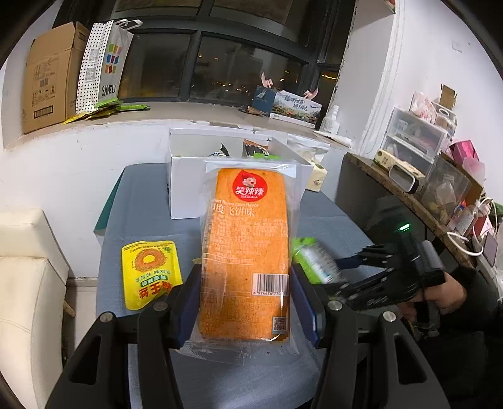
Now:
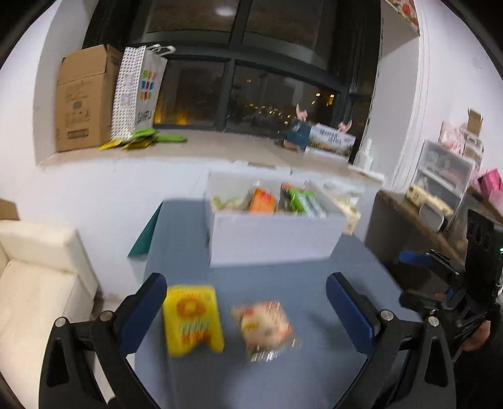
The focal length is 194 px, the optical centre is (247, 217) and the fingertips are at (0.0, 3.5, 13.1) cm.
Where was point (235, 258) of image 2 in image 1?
[196, 209]
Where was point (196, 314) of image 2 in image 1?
[154, 266]
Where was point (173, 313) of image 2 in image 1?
[131, 267]
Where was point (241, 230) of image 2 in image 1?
[199, 174]
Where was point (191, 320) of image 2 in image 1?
[149, 272]
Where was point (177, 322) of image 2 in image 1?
[135, 276]
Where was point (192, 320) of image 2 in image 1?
[151, 272]
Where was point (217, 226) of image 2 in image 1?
[174, 170]
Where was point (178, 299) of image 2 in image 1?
[136, 254]
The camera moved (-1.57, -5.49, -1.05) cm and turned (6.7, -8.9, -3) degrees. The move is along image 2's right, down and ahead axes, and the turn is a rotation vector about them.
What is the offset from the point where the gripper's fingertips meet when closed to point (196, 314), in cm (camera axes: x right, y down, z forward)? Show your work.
Same point in image 1: (154, 266)
Lens distortion: too large to triangulate
Depth ~ 24.9 cm
Right of the camera ~ -7.5 cm
Down from the camera ~ 14.0 cm
From the fingertips = (right, down, depth) - fingertips = (-7.5, 14.0, 24.9) - (0.0, 3.5, 13.1) = (-7.5, 10.5, 11.8) cm
If I closed now, would that point be between the fingertips? no
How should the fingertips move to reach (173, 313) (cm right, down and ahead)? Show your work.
Same point in image 1: (131, 267)
Lens distortion: too large to triangulate
Depth ~ 24.5 cm
Right of the camera ~ -11.0 cm
Down from the camera ~ 14.0 cm
From the fingertips = (right, down, depth) - fingertips = (-11.0, 14.0, 24.5) - (0.0, 3.5, 13.1) = (-11.0, 10.5, 11.4) cm
If I closed now, would that point be between the fingertips? no
